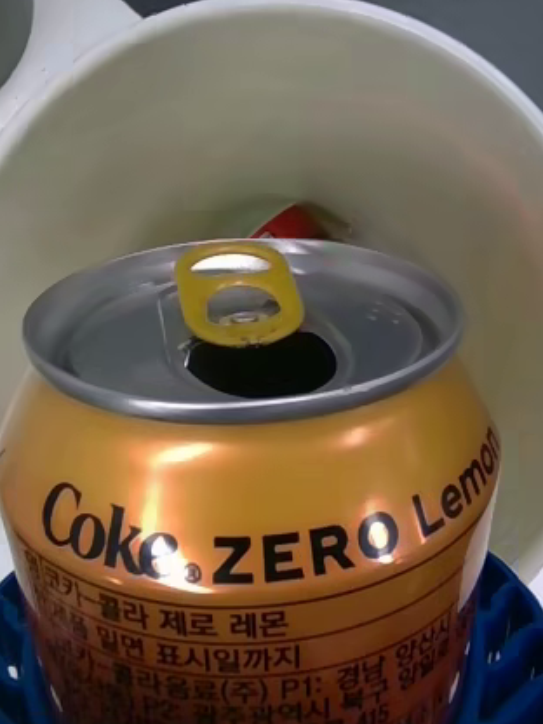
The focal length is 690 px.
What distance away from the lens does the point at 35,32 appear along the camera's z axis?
0.452m

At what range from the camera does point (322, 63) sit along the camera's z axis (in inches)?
9.26

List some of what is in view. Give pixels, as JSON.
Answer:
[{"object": "can", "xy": [242, 512]}]

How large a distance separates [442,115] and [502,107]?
3.1 centimetres

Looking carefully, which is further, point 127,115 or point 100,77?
point 127,115

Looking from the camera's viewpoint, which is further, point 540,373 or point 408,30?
point 540,373

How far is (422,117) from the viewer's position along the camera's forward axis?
24.2cm

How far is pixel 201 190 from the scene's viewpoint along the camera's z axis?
321 millimetres

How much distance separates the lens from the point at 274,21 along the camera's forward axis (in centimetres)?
21.4

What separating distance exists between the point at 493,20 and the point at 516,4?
4.5cm

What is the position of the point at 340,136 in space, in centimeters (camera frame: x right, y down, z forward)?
(2.9, -9.5, 28.5)

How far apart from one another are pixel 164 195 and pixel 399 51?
131mm

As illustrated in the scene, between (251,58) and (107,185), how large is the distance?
0.257ft

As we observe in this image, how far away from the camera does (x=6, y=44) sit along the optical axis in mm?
428

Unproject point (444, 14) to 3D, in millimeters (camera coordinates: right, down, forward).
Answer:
(274, -549, 1052)

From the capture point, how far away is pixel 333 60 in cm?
23.3

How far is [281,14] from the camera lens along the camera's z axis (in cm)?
21.1
